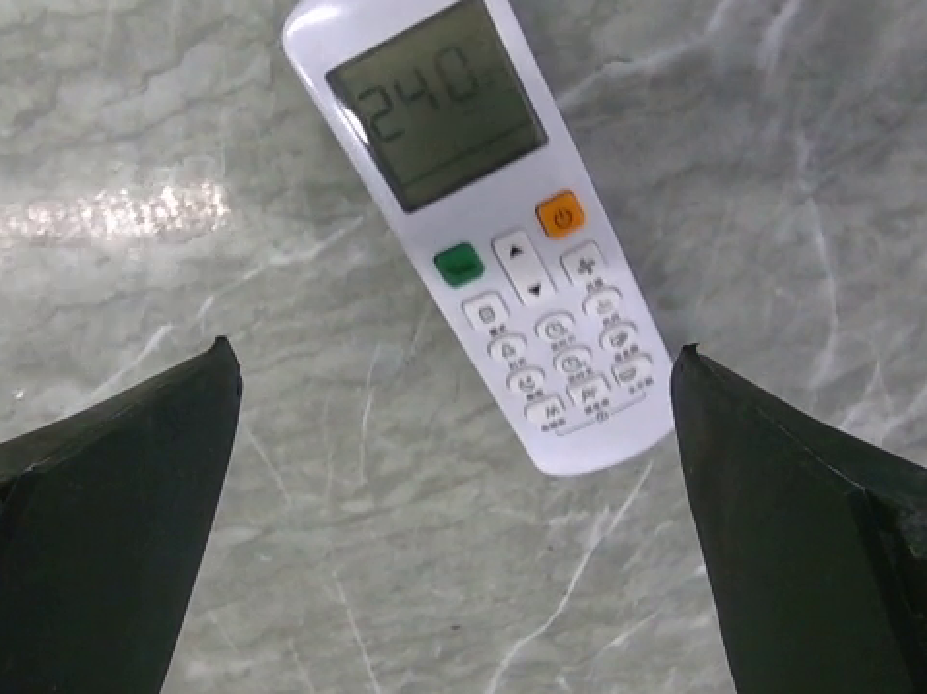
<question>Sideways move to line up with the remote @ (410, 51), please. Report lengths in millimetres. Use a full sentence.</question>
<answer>Measured sideways from the fingers, the position of the remote is 9 mm left.</answer>
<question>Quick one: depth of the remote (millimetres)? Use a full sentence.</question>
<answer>Looking through the camera, the remote is about 159 mm away.</answer>
